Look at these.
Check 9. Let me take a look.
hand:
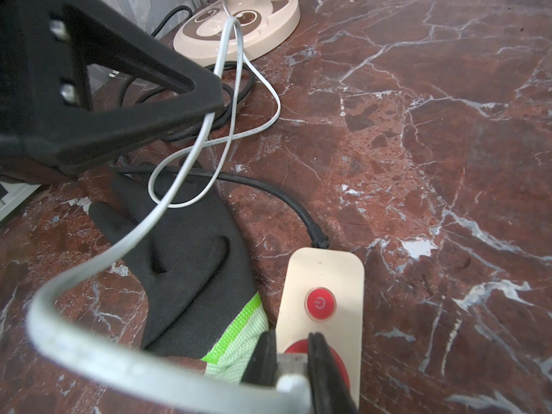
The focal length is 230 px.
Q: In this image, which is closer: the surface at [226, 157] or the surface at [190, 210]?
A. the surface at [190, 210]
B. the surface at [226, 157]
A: A
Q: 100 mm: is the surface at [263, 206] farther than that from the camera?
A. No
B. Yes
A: B
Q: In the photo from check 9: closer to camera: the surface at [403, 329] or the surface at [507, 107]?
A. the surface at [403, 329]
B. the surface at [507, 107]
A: A
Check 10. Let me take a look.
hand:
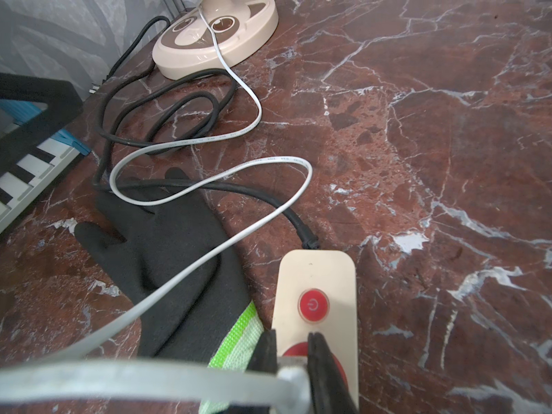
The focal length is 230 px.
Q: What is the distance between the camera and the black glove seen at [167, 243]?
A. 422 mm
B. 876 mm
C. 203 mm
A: C
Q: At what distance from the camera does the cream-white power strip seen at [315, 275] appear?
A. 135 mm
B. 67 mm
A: A
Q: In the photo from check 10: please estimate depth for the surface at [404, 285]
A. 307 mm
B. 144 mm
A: B
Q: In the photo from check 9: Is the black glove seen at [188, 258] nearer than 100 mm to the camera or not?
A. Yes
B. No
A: B
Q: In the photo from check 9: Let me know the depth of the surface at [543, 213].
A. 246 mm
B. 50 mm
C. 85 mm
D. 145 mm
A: D
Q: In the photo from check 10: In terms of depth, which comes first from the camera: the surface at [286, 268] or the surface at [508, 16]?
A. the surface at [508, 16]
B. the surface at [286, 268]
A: B
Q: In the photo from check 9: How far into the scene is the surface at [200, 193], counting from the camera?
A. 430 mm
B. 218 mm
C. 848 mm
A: B
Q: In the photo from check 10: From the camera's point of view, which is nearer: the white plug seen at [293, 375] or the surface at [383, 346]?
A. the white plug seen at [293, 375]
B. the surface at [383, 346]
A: A
